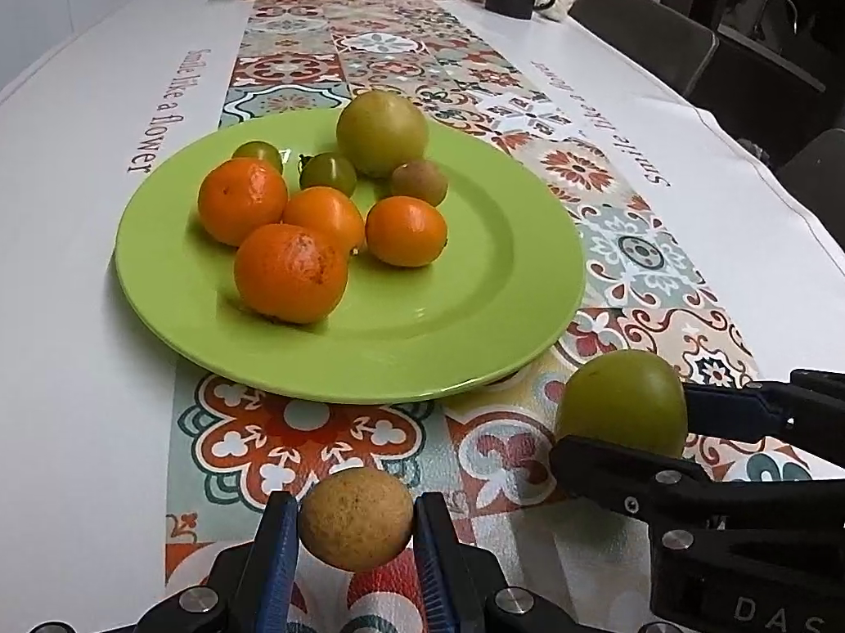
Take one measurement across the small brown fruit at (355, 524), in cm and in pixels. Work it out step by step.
Actual size ~ 2.5 cm
Edges: (353, 573), (358, 467)
Apparent size = sqrt((358 - 353)**2 + (573 - 467)**2) = 106 px
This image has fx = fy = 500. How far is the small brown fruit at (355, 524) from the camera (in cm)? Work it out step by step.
Distance from the camera = focal length * actual size / apparent size = 500 * 2.5 / 106 = 11.8 cm
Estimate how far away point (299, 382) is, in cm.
16.0
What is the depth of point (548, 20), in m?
0.677
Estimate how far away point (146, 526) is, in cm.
14.9
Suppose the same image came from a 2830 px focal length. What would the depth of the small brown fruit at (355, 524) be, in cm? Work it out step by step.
Distance from the camera = focal length * actual size / apparent size = 2830 * 2.5 / 106 = 66.7 cm
